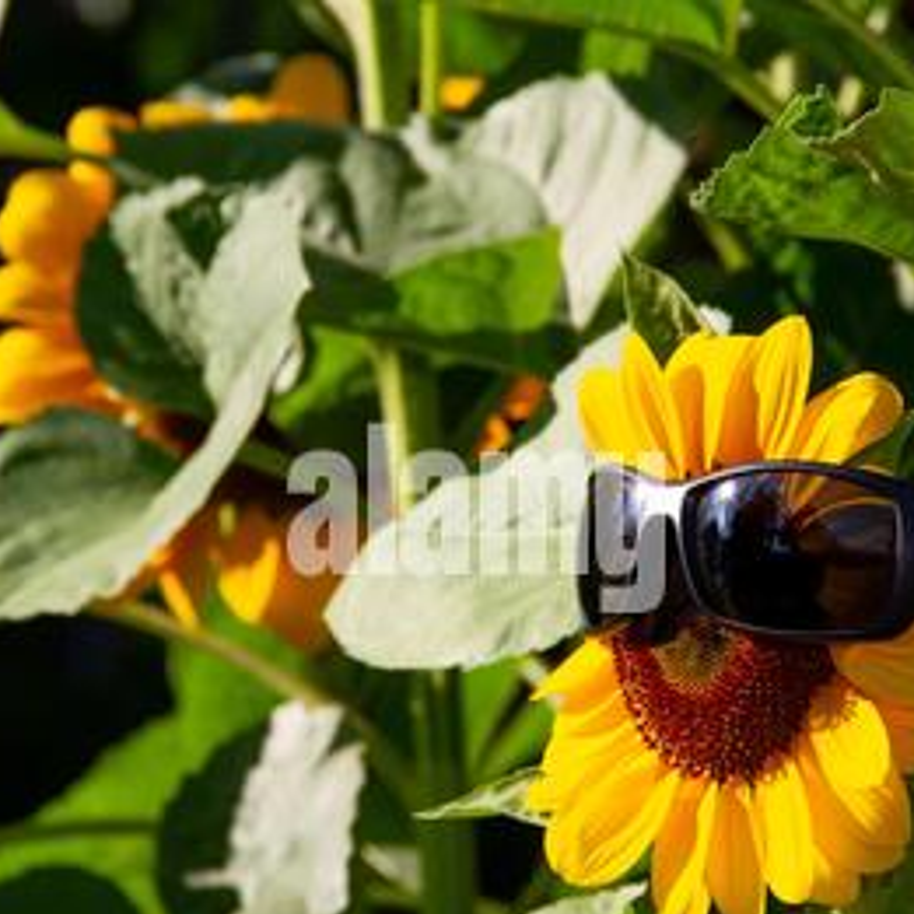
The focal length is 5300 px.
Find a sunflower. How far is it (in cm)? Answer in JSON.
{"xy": [740, 698], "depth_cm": 189.8}
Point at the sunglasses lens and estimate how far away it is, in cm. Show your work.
Position in the image: (796, 551)
Endpoints: (688, 537), (894, 565)
Apparent size = √((894 − 688)² + (565 − 537)²) = 208 px
Real size ≈ 7.3 cm
Distance = focal length × real size / apparent size = 5300 × 7.3 / 208 = 186.0 cm
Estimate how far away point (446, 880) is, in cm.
236.6
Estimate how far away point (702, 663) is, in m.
1.911
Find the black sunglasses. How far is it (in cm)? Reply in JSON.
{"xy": [765, 551], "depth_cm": 184.6}
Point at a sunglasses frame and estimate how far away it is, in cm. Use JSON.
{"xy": [908, 565], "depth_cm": 184.3}
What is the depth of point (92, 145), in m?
2.359
